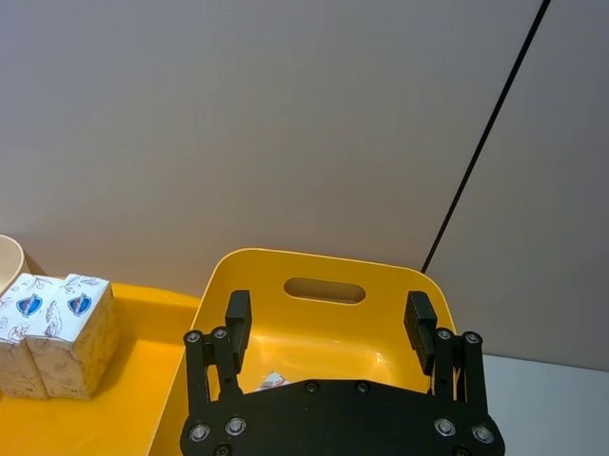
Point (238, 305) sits 16cm from the camera.
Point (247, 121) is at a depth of 27cm.
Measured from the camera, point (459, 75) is 24cm away.
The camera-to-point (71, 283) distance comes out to 30cm.
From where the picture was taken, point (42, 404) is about 32cm away.
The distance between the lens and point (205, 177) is 30cm.
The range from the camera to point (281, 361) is 39cm.
